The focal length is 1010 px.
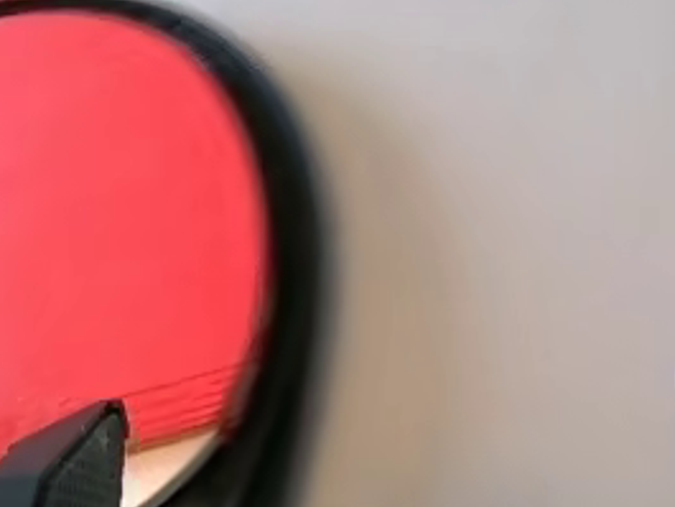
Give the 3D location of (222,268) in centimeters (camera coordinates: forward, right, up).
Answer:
(23.7, -2.6, -0.4)

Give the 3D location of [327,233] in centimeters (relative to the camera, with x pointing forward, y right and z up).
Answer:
(25.1, -0.2, 0.5)

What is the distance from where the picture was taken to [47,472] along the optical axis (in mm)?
103

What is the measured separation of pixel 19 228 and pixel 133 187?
3.1 centimetres

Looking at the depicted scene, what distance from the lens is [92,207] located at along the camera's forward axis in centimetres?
25.5

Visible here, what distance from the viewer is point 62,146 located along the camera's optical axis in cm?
26.6

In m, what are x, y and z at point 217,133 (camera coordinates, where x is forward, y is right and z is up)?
(0.257, -0.029, 0.029)

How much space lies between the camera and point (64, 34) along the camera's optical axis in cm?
28.5

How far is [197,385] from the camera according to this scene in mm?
224

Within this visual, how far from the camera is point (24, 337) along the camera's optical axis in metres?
0.243

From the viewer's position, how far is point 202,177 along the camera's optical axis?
251 mm

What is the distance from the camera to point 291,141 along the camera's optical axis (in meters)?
0.263

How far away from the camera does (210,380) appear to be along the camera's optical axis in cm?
22.4
